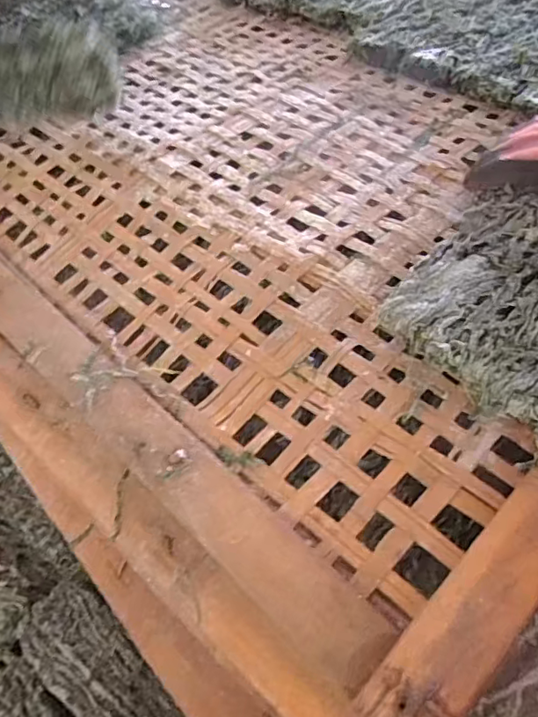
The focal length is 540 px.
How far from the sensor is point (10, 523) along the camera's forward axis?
0.531m

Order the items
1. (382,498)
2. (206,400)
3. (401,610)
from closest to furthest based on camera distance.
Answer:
1. (401,610)
2. (382,498)
3. (206,400)

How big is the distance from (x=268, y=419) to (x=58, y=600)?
27.4 centimetres

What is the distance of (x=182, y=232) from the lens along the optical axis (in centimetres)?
39.2

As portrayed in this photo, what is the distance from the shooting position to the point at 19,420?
0.406 m

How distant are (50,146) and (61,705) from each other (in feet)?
1.408

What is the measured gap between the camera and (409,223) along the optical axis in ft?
1.180

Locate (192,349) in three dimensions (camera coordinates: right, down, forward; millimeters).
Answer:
(-43, -6, 339)

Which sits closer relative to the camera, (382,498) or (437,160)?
(382,498)

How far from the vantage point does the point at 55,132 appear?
1.611 feet

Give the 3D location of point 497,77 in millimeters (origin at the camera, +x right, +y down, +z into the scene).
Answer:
(194, -237, 428)

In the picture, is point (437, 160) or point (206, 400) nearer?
point (206, 400)

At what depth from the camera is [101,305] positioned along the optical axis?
0.378 metres

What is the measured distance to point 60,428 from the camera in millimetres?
388

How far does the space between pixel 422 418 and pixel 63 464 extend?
0.235 m

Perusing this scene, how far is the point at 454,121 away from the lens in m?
0.430

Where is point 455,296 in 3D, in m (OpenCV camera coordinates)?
(0.106, -0.035, 0.289)

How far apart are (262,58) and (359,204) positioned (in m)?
0.260

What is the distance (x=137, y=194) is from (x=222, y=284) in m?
0.119

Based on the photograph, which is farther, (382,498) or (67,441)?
(67,441)

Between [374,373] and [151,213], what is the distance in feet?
0.702

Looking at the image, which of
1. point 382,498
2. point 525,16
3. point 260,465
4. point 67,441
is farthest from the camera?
point 525,16

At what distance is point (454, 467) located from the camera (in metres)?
0.260
